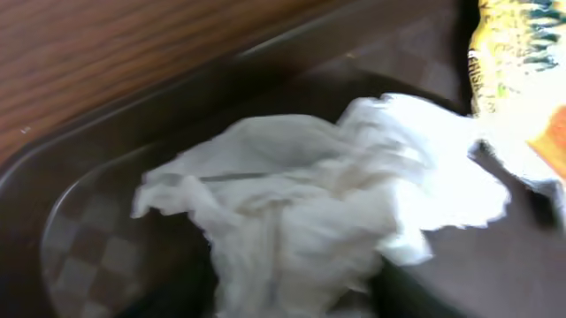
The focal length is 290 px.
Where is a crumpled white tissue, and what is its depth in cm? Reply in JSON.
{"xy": [319, 194], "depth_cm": 8.0}
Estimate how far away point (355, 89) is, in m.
0.102
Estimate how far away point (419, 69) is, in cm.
10.0
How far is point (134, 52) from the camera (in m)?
0.106
